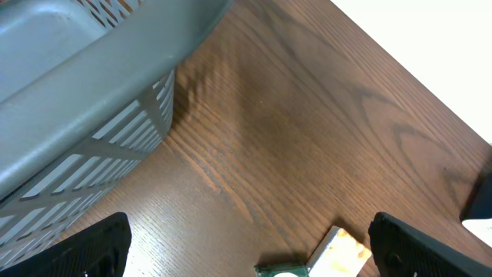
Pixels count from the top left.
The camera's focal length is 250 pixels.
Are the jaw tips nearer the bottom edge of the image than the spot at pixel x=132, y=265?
No.
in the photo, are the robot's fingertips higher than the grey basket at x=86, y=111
No.
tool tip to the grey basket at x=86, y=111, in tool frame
4.9 centimetres to the left, 4.6 centimetres up and 0.2 centimetres forward, gripper frame.
